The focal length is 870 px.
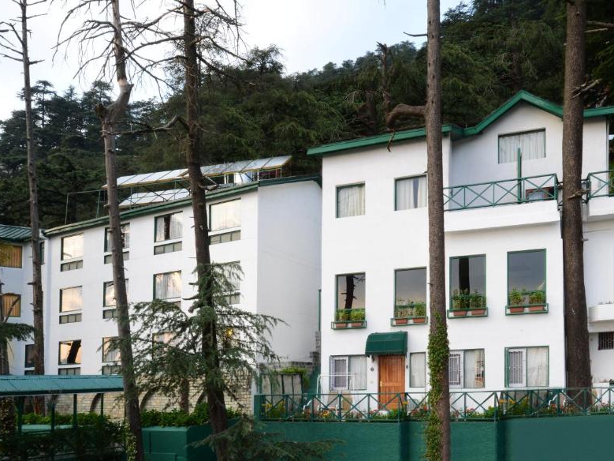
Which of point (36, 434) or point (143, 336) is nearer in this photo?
point (36, 434)

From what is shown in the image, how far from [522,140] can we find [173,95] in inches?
512

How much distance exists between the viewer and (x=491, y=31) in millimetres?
48516

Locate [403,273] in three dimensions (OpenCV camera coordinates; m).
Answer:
(3.13, 1.39, 28.17)

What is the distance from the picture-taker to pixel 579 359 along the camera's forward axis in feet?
80.9

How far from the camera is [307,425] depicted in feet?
84.9

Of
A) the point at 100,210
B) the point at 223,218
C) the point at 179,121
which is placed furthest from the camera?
the point at 100,210

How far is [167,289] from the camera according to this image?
114 feet

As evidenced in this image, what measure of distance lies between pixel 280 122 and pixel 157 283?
13.0m

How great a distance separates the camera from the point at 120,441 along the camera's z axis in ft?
79.6

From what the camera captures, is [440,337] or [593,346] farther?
[593,346]

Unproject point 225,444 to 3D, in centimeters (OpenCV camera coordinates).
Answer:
(-181, 472, 1919)

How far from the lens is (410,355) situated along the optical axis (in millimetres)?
27473

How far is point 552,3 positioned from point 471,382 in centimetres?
1169

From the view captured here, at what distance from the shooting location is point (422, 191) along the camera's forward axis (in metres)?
28.4

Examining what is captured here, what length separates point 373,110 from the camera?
1728 inches

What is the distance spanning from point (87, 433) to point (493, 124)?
16.1m

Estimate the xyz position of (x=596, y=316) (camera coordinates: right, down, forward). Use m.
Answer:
(8.52, 2.54, 25.75)

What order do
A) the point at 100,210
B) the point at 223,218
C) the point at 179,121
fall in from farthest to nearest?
the point at 100,210, the point at 223,218, the point at 179,121

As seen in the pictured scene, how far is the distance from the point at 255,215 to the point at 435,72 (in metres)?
12.3

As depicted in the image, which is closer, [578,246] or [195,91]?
[195,91]

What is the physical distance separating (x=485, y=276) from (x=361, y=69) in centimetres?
2267

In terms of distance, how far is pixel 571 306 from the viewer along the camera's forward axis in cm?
2516
